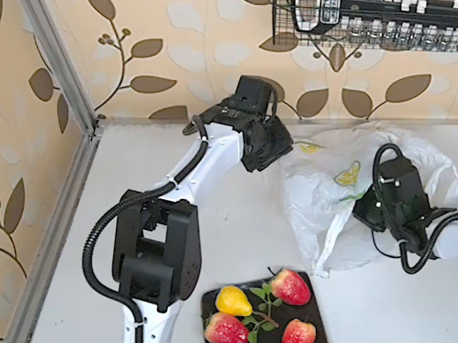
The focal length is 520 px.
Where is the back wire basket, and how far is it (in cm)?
(339, 1), 85.3 cm
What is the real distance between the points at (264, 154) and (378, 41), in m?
0.282
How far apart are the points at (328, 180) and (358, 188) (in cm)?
6.1
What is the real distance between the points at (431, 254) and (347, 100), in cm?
55.6
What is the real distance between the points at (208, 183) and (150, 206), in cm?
8.5
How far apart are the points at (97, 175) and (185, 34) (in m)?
0.370
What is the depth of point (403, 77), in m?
1.169
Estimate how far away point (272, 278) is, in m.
0.929
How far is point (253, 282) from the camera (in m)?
0.960
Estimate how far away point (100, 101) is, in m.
1.235
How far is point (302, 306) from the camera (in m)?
0.924
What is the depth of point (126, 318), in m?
0.631
